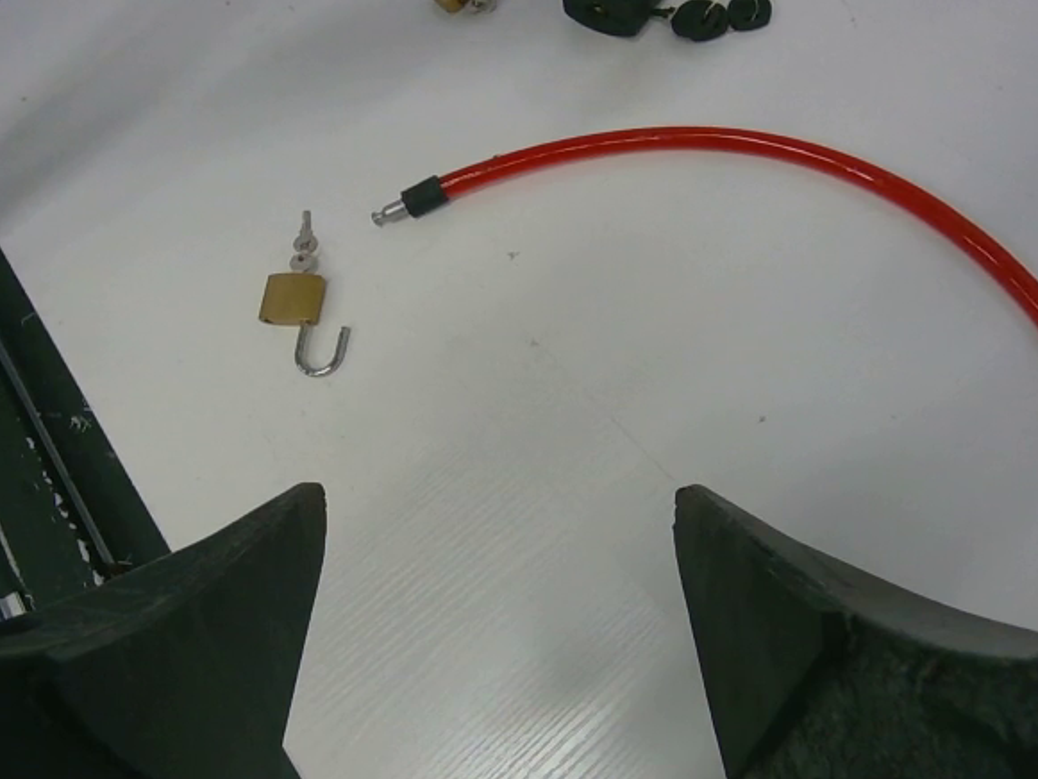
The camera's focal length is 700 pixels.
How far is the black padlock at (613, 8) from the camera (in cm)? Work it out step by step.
True size ~ 5.7 cm
Endpoints: (565, 8), (652, 8)
Apparent size = 652 - 565 = 87 px
Depth = focal length * true size / apparent size = 700 * 5.7 / 87 = 45.9 cm
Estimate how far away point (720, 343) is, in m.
0.374
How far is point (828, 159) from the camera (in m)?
0.389
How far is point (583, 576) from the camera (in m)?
0.349
